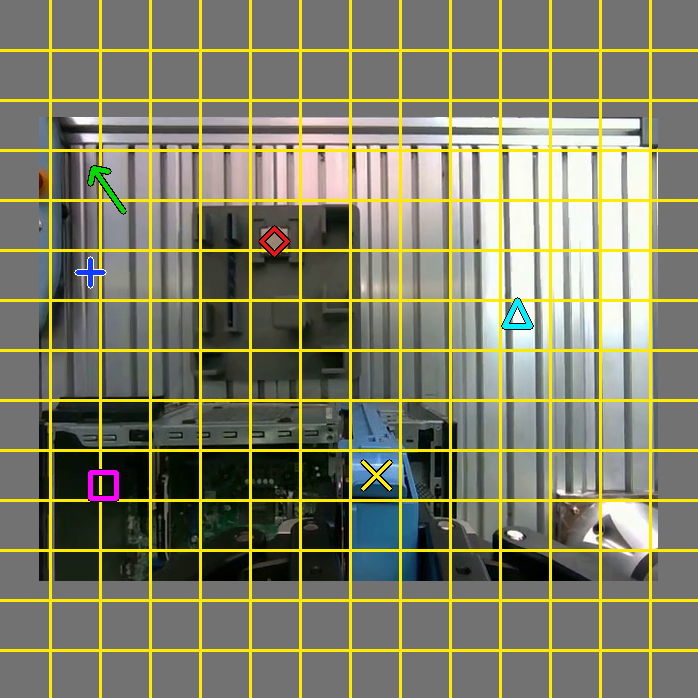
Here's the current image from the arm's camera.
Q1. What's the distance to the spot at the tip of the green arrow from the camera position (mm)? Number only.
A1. 478

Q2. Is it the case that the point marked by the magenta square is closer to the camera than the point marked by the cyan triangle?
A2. yes

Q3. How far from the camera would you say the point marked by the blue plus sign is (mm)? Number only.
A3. 478

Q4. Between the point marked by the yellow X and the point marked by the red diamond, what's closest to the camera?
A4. point marked by the yellow X

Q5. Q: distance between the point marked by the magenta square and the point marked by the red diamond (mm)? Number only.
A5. 332

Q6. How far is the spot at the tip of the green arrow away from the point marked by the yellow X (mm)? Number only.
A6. 555

